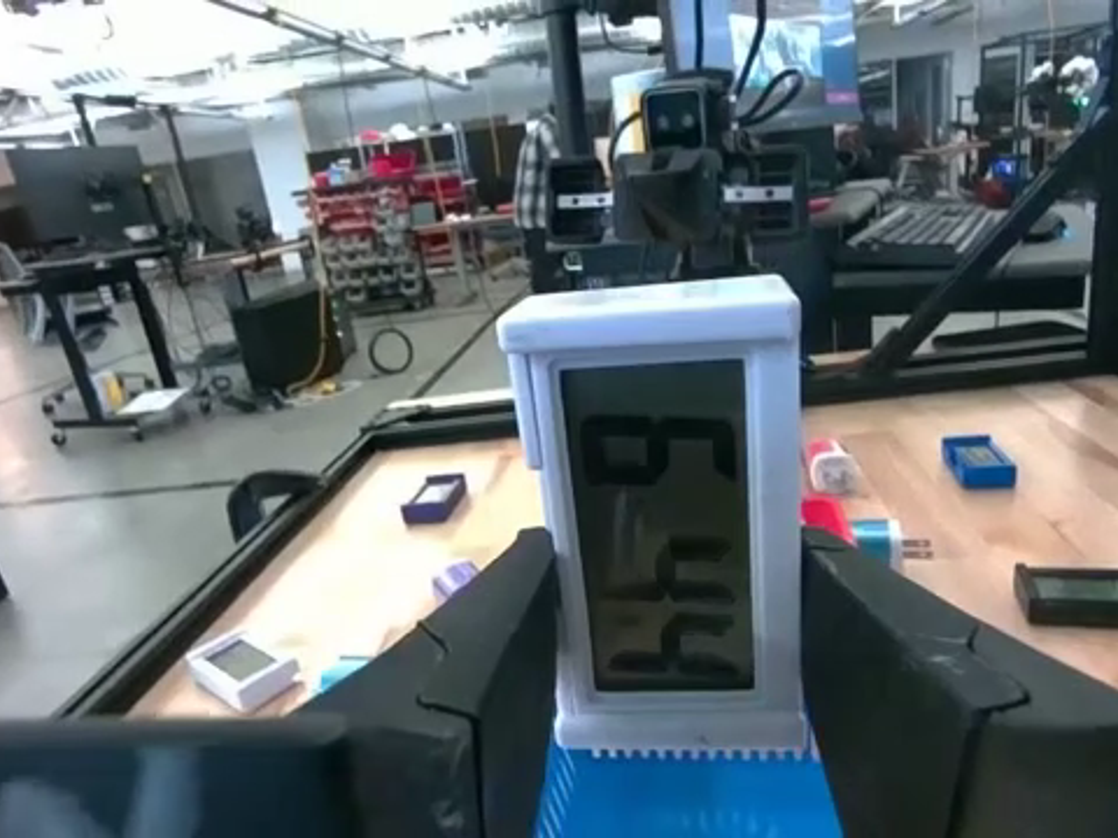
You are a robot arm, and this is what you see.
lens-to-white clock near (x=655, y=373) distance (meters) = 0.091
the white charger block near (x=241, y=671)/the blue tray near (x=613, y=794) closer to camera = blue tray
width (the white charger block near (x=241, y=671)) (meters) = 0.036
